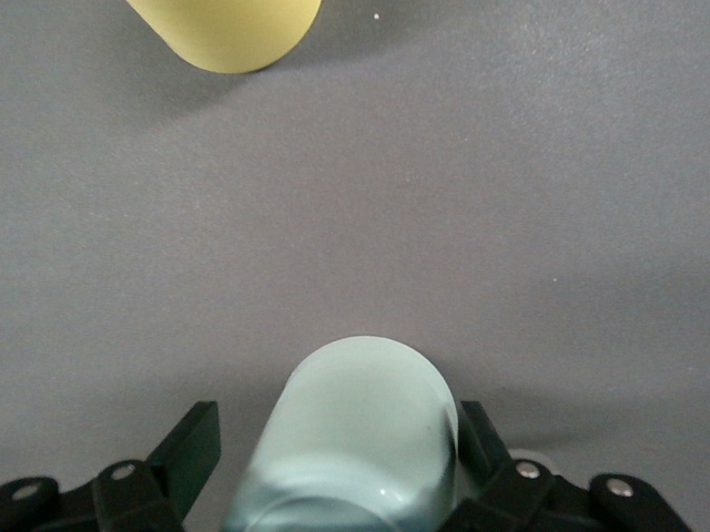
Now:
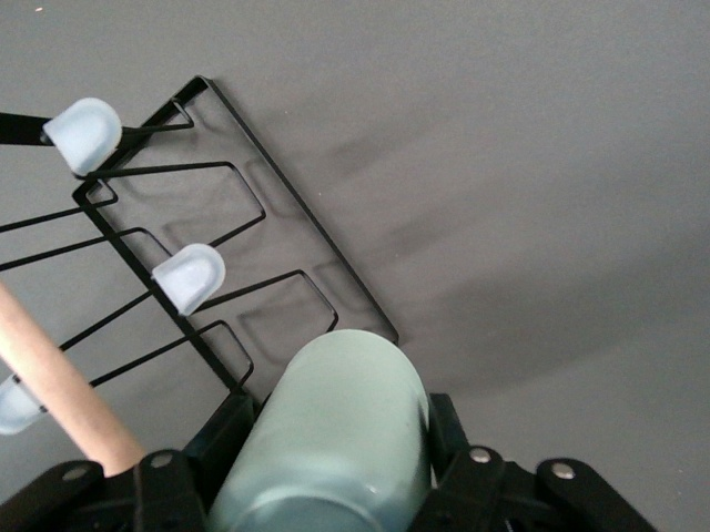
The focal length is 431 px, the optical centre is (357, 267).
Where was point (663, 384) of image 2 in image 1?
out of view
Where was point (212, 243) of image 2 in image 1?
out of view
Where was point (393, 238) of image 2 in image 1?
out of view
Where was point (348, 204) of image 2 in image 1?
out of view
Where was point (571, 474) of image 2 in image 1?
on the gripper
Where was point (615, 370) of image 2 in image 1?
out of view
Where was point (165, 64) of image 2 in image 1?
out of view
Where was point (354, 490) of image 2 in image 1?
moved
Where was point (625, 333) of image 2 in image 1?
out of view
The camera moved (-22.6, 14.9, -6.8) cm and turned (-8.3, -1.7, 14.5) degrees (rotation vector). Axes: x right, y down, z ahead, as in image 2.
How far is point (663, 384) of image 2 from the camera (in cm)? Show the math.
Match in image 1: out of view, so can't triangulate
Estimated depth: about 30.7 cm
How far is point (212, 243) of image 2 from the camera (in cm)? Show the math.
Match in image 1: out of view, so can't triangulate
Estimated depth: about 31.1 cm
